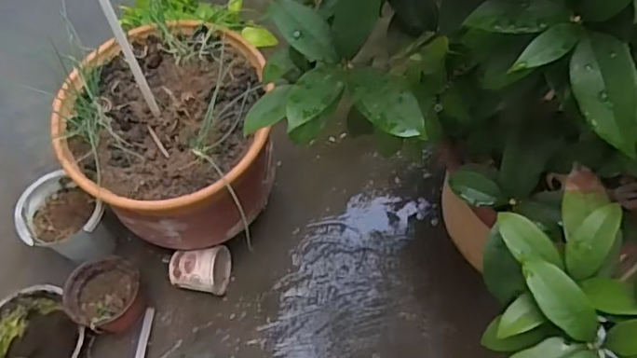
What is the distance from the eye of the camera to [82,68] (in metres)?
1.16

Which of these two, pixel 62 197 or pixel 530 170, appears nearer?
pixel 530 170

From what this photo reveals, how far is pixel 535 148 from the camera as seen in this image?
46.9 centimetres

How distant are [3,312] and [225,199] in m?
0.62

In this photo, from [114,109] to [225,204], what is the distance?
305 mm

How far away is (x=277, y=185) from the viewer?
149.2 centimetres

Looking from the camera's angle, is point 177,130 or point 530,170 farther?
point 177,130

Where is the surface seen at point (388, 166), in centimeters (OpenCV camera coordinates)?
(18.2, -3.2, 147.4)

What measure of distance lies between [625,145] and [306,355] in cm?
102.7

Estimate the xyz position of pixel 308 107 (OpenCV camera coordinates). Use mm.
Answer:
(-7, -49, 393)

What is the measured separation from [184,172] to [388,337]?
57.2 centimetres

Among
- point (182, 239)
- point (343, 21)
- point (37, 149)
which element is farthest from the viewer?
point (37, 149)

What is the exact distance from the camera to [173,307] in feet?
4.38

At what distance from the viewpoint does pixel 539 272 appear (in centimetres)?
35.0

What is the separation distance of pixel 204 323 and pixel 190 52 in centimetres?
61.8

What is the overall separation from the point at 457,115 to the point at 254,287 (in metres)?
0.64

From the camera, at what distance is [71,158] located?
1.12 meters

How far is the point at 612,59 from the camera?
0.35 meters

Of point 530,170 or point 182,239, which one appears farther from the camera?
point 182,239

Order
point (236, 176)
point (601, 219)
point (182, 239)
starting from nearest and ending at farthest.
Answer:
point (601, 219) → point (236, 176) → point (182, 239)

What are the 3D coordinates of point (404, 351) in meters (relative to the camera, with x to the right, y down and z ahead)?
(0.187, 0.374, 1.241)

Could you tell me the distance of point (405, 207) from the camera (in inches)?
55.61

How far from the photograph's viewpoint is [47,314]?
52.55 inches
